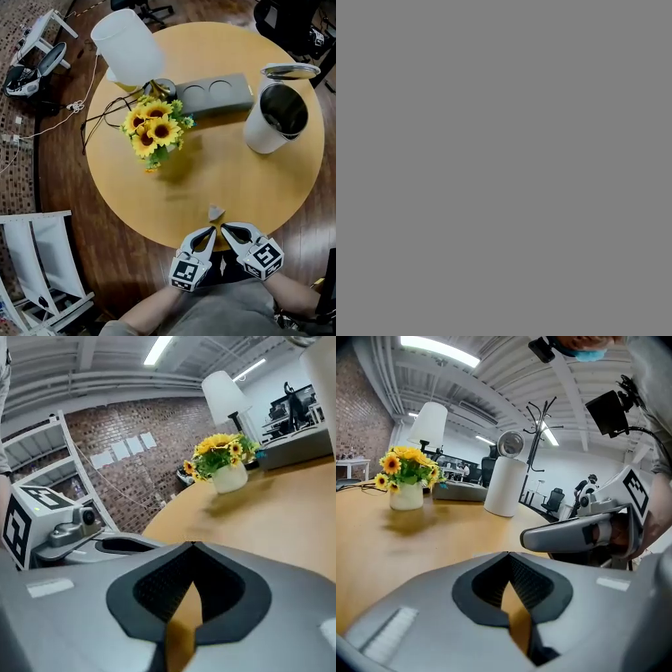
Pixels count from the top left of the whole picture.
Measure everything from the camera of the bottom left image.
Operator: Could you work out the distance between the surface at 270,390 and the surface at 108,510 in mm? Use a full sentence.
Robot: The actual distance between the surface at 270,390 and the surface at 108,510 is close to 5596 millimetres.
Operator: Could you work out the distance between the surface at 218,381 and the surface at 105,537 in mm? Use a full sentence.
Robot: The actual distance between the surface at 218,381 and the surface at 105,537 is close to 548 millimetres.
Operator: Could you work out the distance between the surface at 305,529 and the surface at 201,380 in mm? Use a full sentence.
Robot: The actual distance between the surface at 305,529 and the surface at 201,380 is close to 3945 millimetres.
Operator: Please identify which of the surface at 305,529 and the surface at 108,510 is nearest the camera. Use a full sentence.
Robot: Checking the surface at 305,529 against the surface at 108,510, the one with less depth is the surface at 305,529.
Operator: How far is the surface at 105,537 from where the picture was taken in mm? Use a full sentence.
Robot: The estimated depth of the surface at 105,537 from the camera is 172 millimetres.
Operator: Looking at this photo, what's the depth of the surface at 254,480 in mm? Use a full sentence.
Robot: The scene depth at the surface at 254,480 is 335 millimetres.
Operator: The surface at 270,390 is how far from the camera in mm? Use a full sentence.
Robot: The depth of the surface at 270,390 is 2634 millimetres.
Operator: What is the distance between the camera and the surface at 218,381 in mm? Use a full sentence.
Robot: Relative to the camera, the surface at 218,381 sits at a depth of 335 millimetres.
